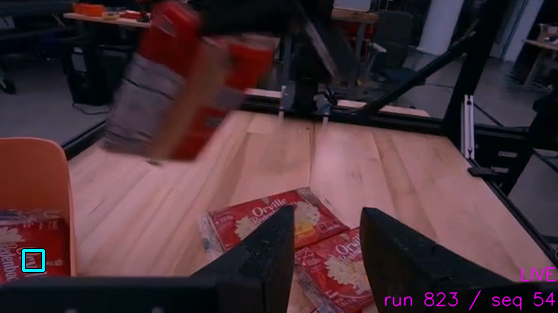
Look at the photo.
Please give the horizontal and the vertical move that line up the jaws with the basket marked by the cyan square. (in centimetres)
left by 26.0, down by 12.0
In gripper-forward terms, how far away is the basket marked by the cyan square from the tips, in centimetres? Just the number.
13.6
